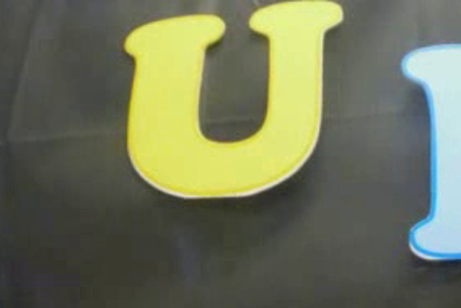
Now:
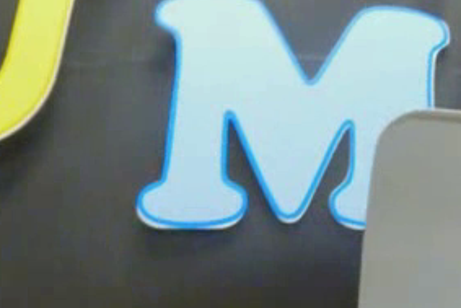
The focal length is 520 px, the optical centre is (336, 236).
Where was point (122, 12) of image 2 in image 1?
[365, 65]
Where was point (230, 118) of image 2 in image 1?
out of view
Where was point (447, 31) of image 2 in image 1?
out of view
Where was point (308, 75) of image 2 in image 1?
out of view
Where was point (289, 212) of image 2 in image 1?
out of view
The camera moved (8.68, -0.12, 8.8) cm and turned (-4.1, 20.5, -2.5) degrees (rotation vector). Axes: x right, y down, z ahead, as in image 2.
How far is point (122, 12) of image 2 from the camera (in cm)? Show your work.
Match in image 1: (365, 65)
Lens distortion: too large to triangulate
Depth ~ 57.3 cm
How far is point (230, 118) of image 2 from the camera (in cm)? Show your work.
Match in image 1: out of view, so can't triangulate
Depth ~ 61.5 cm
